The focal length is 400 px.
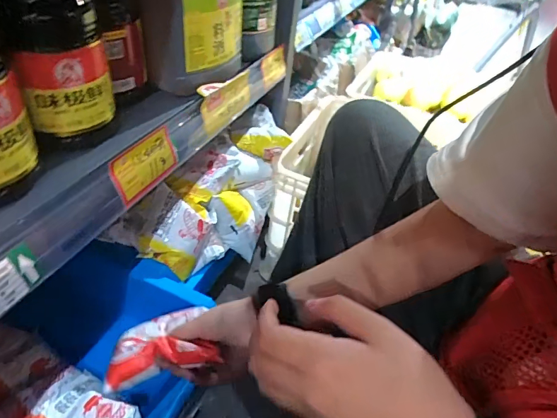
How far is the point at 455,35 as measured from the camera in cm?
239.2

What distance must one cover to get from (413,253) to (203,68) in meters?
0.360

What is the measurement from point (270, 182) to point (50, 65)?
0.416 metres

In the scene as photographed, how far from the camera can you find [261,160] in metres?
0.696

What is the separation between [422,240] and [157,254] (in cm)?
36.1

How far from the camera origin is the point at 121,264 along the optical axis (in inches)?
23.35

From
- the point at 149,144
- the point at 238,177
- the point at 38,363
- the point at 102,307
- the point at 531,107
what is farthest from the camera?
the point at 238,177

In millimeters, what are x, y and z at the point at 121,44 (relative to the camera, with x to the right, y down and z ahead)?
(-180, -189, 458)

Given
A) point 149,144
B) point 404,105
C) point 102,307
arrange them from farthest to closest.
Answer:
point 404,105 → point 102,307 → point 149,144

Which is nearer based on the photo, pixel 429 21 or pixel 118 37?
pixel 118 37

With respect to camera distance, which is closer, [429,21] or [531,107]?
[531,107]

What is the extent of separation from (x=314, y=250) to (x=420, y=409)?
1.259 ft

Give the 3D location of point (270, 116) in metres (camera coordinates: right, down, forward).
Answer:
(-0.017, -0.184, 0.797)

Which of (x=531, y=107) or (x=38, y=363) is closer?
(x=531, y=107)

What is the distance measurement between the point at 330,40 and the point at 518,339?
101.2 centimetres

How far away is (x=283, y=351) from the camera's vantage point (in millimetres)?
230

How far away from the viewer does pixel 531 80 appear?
0.912 ft

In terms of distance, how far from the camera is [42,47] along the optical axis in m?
0.350

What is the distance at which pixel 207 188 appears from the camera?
0.609 metres

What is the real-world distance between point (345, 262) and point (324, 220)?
155 millimetres

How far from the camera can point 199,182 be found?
60.7 cm

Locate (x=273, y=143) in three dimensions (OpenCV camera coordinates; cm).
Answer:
(-0.9, -11.7, 71.3)

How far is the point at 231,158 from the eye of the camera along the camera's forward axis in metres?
0.635
